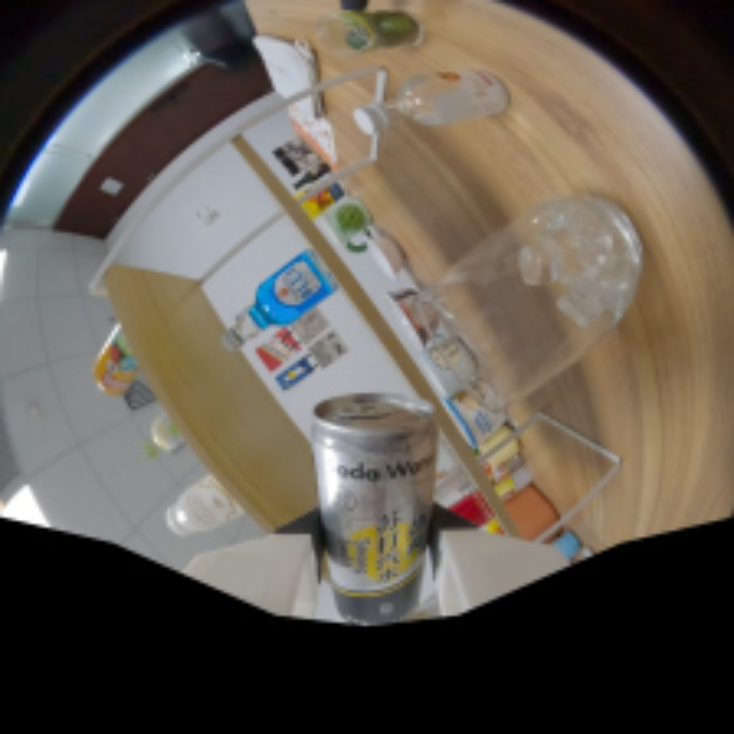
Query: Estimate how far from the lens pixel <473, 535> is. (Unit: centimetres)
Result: Pixel <473, 535> sits about 8.9cm away.
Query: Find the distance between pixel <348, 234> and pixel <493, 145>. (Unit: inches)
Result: Looks like 18.8in.
